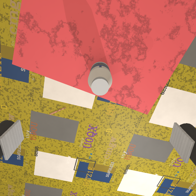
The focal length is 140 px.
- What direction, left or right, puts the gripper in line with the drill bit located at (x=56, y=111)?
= left
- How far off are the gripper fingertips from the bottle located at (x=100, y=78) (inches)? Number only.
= 5.6
